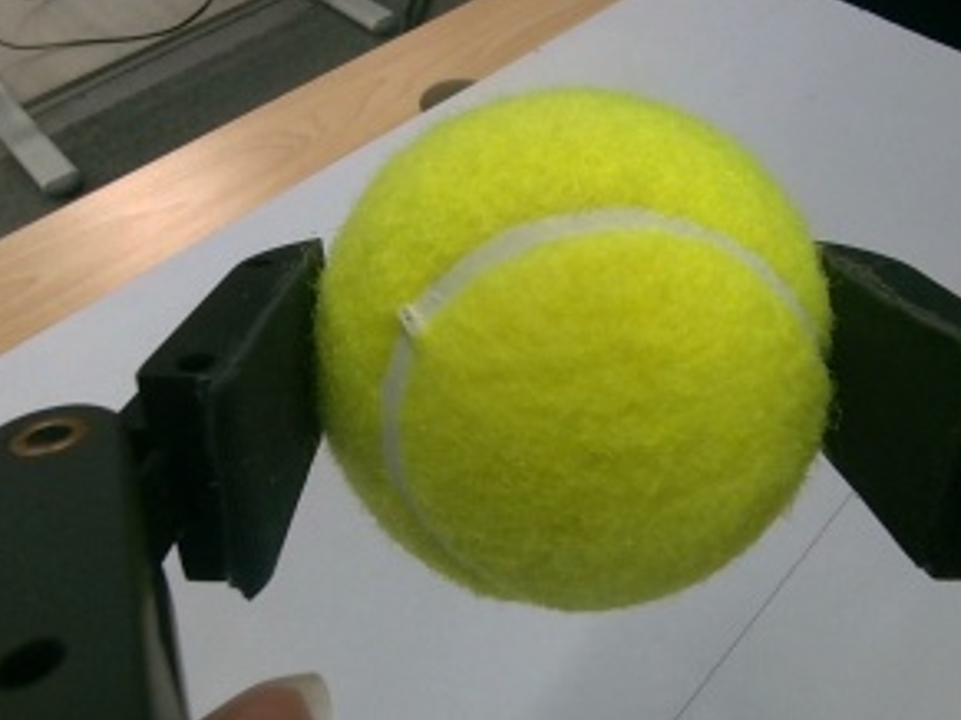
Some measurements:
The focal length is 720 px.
The yellow-green tennis ball width? Roughly is fine. Reply in plain English.
Answer: The true width of the yellow-green tennis ball is 67 millimetres.
distance camera the yellow-green tennis ball
Roughly is fine. Reply in plain English.
Answer: The range from the camera to the yellow-green tennis ball is 79 millimetres.
